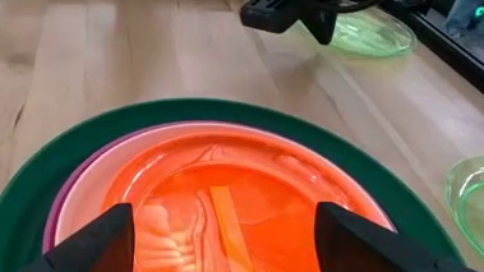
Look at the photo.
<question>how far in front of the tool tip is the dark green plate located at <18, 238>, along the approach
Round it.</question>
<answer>about 3 in</answer>
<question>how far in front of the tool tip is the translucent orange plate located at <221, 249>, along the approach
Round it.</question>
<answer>about 4 in</answer>
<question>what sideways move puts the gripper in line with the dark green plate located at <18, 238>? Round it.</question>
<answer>4 in to the left</answer>
